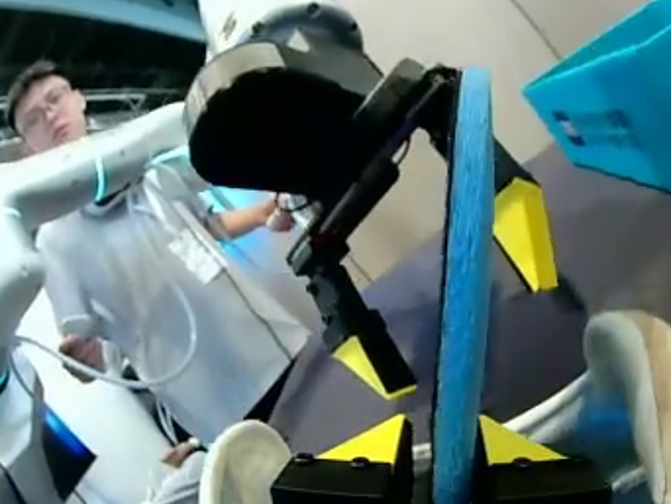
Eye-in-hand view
The spot at <548, 161> — depth (centimetres)? -> 65.3
The spot at <566, 302> — depth (centimetres)? -> 29.8
The spot at <267, 352> — depth (centimetres)? -> 88.4
